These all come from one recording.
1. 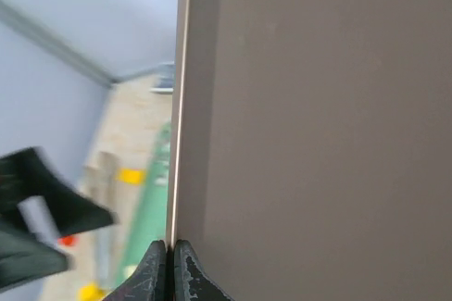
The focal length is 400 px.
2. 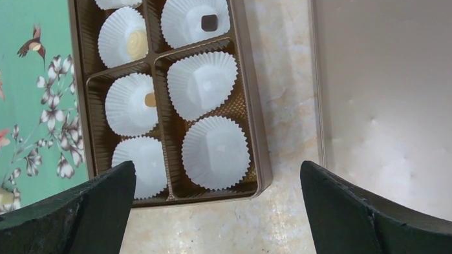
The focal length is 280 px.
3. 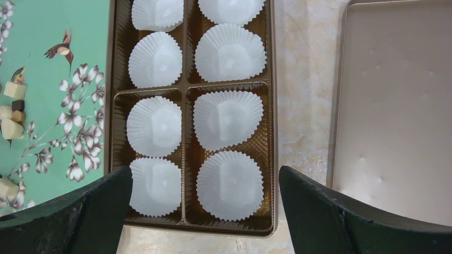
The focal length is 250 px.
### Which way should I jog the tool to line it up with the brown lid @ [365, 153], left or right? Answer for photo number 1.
right

